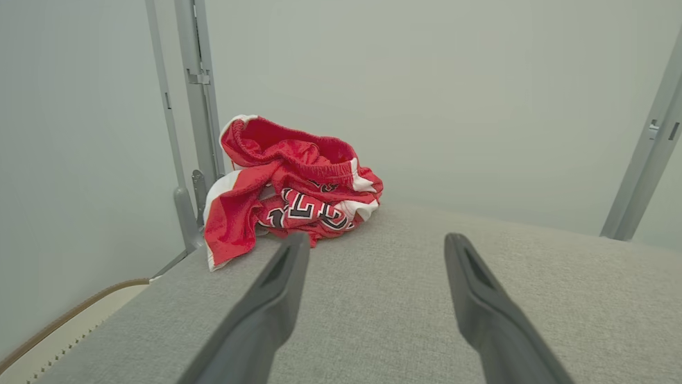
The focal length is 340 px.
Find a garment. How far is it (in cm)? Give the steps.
Pixel: (302, 188)
Edge pixels: (207, 197), (358, 161)
Size in pixels = √((358 − 207)² + (197 − 161)²) = 155 px
True size ≈ 18.3 cm
Depth = focal length × true size ÷ size in pixels = 340 × 18.3 ÷ 155 = 40.1 cm
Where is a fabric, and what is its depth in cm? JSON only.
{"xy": [675, 332], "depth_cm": 29.4}
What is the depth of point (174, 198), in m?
0.80
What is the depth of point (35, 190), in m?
0.49
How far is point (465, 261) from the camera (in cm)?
9.2
